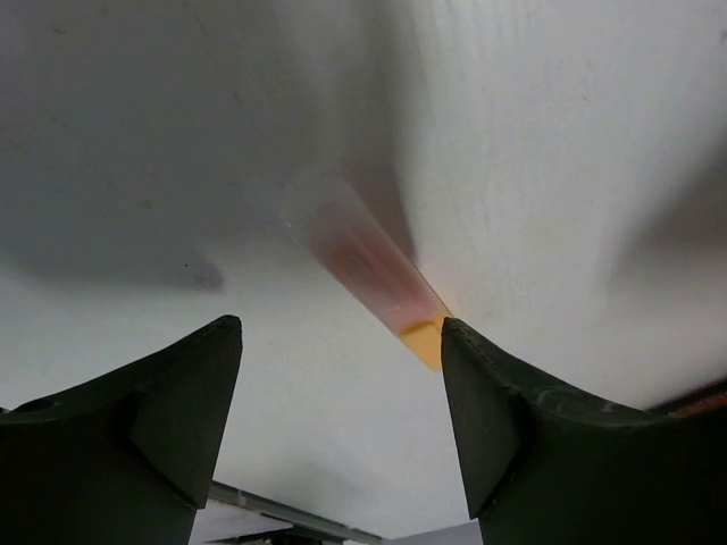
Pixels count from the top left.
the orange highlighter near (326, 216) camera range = 13 cm.
